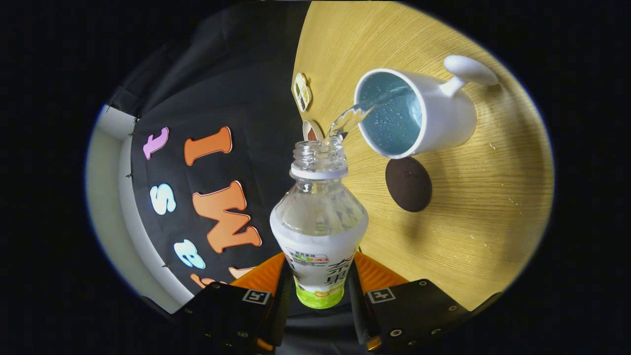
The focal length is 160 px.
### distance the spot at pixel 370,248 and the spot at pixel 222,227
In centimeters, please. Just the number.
67.7

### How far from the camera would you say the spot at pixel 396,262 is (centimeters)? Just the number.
32.2

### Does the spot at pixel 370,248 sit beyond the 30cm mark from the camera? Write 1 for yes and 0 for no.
1

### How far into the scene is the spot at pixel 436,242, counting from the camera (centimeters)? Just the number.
19.9

